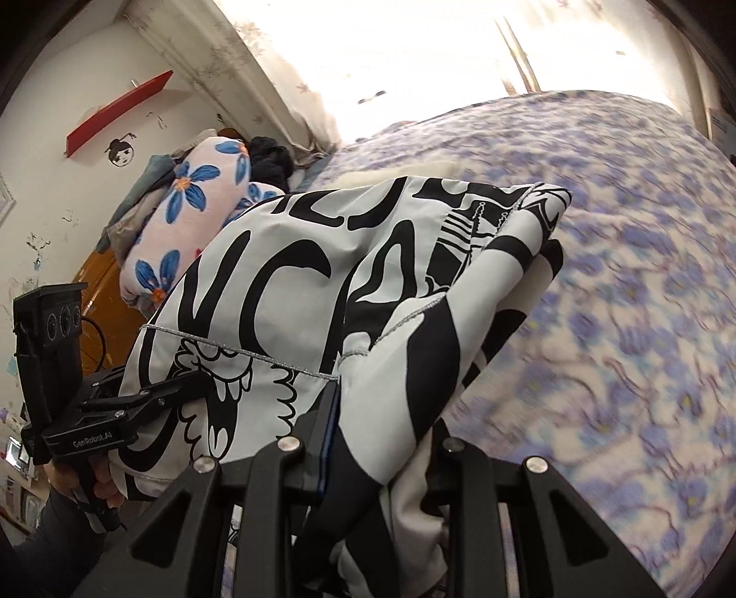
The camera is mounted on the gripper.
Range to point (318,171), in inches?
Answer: I'd say 45.4 in.
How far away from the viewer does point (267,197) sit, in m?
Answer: Somewhere near 0.918 m.
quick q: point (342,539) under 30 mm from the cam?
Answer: no
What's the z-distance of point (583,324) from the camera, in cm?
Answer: Close to 25.0 cm.
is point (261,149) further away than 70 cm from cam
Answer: yes
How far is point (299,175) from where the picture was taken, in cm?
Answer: Around 122.0 cm.
